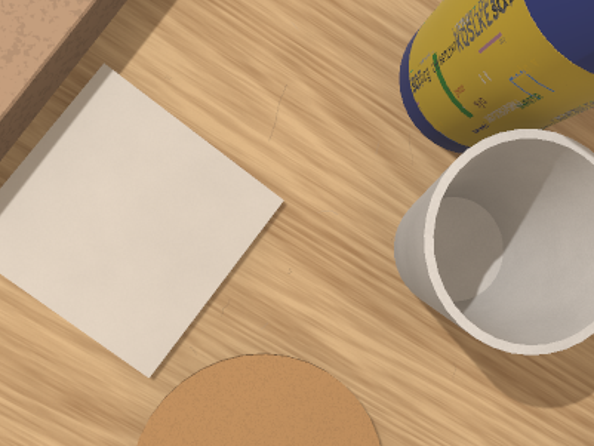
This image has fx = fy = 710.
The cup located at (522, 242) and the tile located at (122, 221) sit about 15.6 cm from each other.
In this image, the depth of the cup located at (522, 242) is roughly 27.6 cm.
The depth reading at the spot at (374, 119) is 29.1 cm.
